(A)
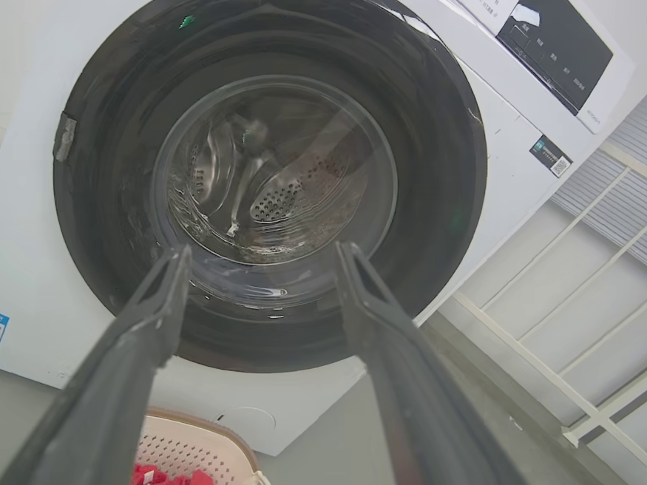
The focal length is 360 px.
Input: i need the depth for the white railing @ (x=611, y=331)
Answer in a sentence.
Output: By my estimate, the white railing @ (x=611, y=331) is 162.3 centimeters from the camera.
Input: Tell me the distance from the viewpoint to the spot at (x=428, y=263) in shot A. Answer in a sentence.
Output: The depth of the spot at (x=428, y=263) in shot A is 48.9 centimeters.
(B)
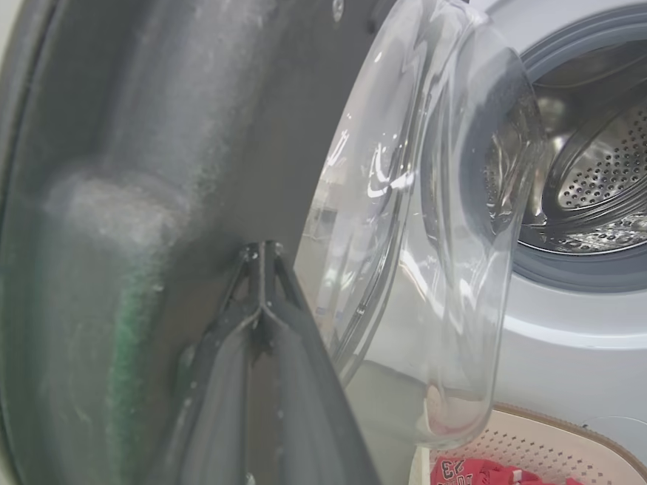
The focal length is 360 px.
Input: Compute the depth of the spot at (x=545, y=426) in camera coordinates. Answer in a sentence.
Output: The spot at (x=545, y=426) has a depth from the camera of 56.5 centimeters.
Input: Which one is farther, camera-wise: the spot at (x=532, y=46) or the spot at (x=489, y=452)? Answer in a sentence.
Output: For the spot at (x=532, y=46) versus the spot at (x=489, y=452), the deeper object is the spot at (x=489, y=452).
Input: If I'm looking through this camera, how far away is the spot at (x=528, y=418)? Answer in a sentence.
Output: The image puts the spot at (x=528, y=418) at a depth of 56.7 centimeters.
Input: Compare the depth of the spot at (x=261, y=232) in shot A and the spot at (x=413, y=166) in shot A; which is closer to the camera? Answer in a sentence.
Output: Looking at the spot at (x=261, y=232) in shot A and the spot at (x=413, y=166) in shot A, the camera sits closer to the spot at (x=413, y=166) in shot A.
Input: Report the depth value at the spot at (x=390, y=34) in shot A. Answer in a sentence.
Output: The spot at (x=390, y=34) in shot A is at a depth of 34.8 centimeters.
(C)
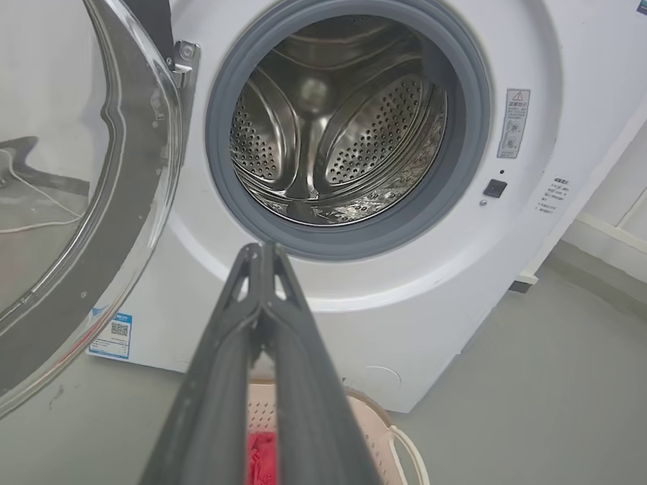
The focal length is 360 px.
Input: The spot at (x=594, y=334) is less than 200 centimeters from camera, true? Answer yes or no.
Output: Yes.
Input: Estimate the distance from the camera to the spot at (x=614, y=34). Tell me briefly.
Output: The camera depth at the spot at (x=614, y=34) is 40.0 centimeters.
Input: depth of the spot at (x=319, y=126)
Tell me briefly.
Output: The depth of the spot at (x=319, y=126) is 81.0 centimeters.
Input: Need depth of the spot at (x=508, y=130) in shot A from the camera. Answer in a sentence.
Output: The estimated depth of the spot at (x=508, y=130) in shot A from the camera is 46.5 centimeters.
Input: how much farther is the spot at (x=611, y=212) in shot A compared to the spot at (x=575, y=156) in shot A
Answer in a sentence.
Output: The camera's distance to the spot at (x=611, y=212) in shot A is greater than its distance to the spot at (x=575, y=156) in shot A by 113.3 centimeters.
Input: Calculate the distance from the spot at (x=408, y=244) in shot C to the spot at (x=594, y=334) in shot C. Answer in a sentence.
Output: A straight line from the spot at (x=408, y=244) in shot C to the spot at (x=594, y=334) in shot C would be 114.2 centimeters long.
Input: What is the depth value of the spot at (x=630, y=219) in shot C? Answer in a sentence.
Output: From the lens, the spot at (x=630, y=219) in shot C is about 174.4 centimeters away.
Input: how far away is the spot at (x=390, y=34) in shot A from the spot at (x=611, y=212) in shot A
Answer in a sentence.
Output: The distance of the spot at (x=611, y=212) in shot A from the spot at (x=390, y=34) in shot A is about 170.3 centimeters.
